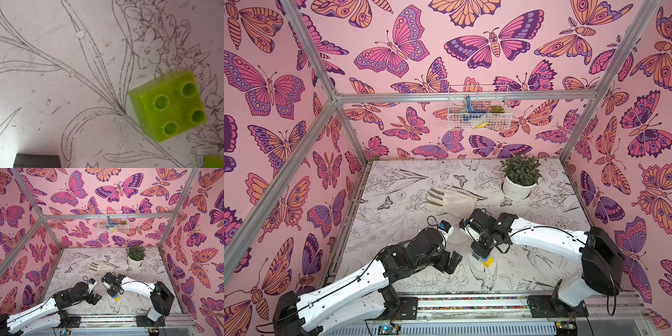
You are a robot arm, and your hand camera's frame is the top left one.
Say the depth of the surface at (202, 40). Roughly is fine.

About 17 cm.

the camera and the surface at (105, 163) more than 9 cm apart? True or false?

True.

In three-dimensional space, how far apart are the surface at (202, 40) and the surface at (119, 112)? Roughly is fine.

About 7 cm.

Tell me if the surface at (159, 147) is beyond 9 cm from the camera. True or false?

True.

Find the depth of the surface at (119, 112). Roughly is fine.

About 16 cm.

